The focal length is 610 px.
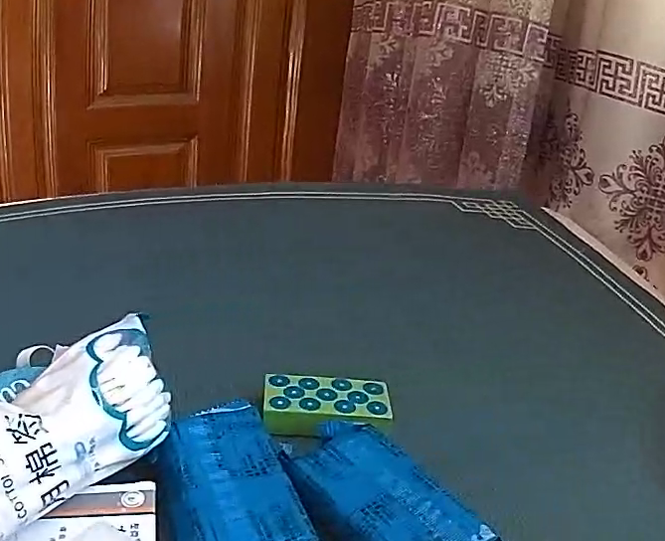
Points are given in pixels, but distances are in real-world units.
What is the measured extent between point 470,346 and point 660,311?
0.226 m

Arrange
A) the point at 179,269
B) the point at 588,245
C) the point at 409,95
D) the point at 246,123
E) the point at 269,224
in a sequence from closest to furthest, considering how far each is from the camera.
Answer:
the point at 179,269
the point at 269,224
the point at 588,245
the point at 409,95
the point at 246,123

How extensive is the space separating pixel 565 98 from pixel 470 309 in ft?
1.328

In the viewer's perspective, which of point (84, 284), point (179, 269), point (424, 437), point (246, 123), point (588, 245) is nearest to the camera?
point (424, 437)

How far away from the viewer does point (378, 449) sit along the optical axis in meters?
0.244

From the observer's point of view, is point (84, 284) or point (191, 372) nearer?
point (191, 372)

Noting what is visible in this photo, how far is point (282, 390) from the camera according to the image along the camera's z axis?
0.285 meters

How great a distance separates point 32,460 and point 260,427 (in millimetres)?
105

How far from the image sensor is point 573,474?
0.278 metres

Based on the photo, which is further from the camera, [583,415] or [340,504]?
[583,415]

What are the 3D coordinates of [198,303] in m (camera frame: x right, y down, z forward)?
(-0.083, 0.019, 0.379)

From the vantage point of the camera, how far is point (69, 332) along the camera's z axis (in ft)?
1.108

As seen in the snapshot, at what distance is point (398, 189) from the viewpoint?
641mm

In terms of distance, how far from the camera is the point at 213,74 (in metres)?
1.014

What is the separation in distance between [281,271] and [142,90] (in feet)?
2.291

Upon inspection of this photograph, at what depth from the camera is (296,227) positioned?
1.675 ft

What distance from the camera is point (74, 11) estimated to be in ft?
2.919

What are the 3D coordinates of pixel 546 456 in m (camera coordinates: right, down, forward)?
(0.110, 0.090, 0.289)

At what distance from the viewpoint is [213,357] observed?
32.8cm

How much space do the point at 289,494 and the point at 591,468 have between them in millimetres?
166

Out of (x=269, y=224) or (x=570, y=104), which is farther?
(x=570, y=104)

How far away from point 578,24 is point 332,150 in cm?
56.2

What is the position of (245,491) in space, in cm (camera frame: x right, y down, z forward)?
(-3.3, 8.1, 21.4)
